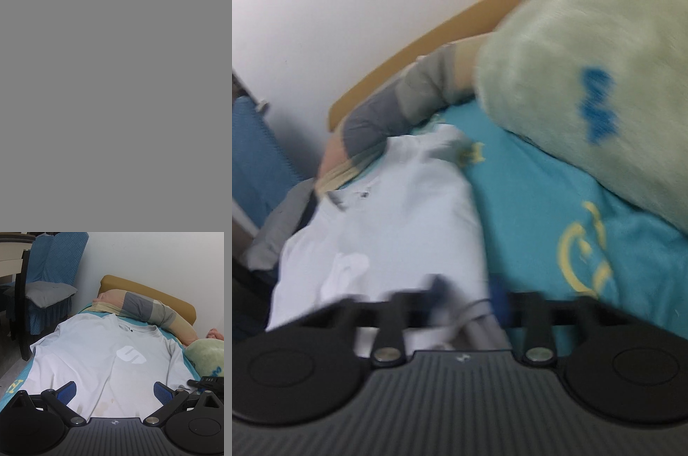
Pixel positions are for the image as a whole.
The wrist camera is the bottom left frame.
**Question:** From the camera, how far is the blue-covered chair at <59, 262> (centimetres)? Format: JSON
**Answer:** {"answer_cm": 81.1}

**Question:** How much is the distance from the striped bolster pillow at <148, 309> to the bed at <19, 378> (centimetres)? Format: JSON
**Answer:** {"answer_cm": 65.1}

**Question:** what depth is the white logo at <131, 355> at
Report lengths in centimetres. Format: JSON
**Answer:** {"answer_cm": 38.1}

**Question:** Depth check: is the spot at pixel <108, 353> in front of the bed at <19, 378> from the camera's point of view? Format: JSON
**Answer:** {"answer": false}

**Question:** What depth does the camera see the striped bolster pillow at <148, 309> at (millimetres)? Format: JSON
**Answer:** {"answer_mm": 660}

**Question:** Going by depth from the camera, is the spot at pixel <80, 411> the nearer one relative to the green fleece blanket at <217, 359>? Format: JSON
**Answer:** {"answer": true}

